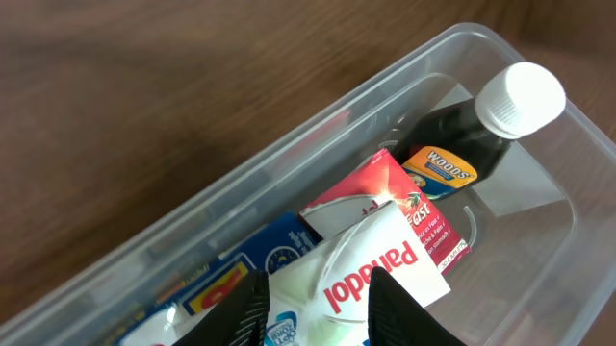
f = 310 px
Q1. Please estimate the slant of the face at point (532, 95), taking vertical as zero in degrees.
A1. 84 degrees.

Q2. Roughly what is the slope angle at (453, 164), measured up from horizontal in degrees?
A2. 80 degrees.

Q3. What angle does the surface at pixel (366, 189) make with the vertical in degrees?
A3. 81 degrees.

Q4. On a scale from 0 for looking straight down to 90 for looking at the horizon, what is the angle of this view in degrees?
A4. 21 degrees.

